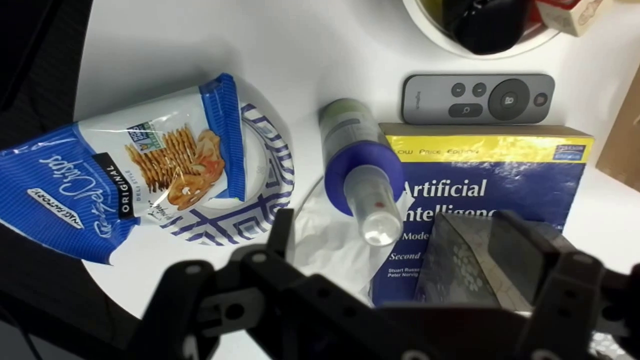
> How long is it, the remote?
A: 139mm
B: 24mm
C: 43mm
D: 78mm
A
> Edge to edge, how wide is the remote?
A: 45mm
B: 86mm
A
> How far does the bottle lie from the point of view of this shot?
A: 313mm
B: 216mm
B
